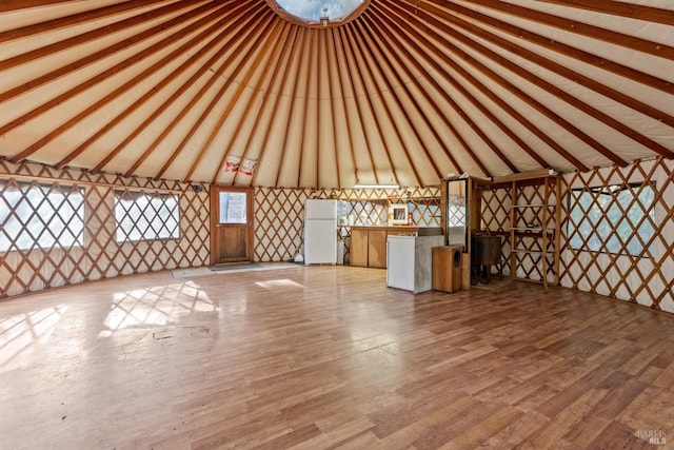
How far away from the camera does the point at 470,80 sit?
3293 millimetres

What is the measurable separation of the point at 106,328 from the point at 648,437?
3733 mm

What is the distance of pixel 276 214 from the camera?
671cm

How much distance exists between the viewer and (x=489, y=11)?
2.44 m

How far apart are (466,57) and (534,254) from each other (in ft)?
11.2

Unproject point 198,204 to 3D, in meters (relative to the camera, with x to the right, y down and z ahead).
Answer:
(-2.71, -0.39, 5.99)

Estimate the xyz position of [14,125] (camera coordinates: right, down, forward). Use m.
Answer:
(-3.44, -1.06, 3.26)

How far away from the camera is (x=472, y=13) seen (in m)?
2.50

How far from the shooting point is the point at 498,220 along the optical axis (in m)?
5.39

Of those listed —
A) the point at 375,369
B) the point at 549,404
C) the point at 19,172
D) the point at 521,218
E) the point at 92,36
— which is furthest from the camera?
the point at 521,218

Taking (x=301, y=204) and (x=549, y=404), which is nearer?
(x=549, y=404)

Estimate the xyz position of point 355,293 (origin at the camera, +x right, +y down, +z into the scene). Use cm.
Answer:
(24, 91, 406)

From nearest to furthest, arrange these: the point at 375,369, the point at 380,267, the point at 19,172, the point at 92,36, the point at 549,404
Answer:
the point at 549,404 < the point at 375,369 < the point at 92,36 < the point at 19,172 < the point at 380,267

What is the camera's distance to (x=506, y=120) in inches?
152

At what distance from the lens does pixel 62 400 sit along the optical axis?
1646 mm

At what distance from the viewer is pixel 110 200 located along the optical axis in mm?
4949

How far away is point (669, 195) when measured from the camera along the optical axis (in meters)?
3.38

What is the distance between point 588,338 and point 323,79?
12.9 feet

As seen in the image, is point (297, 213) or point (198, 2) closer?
point (198, 2)

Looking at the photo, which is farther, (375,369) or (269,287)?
(269,287)

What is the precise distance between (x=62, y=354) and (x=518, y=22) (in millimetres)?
4303

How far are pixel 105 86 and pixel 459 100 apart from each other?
4.02 metres

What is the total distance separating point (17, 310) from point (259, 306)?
2.58 metres
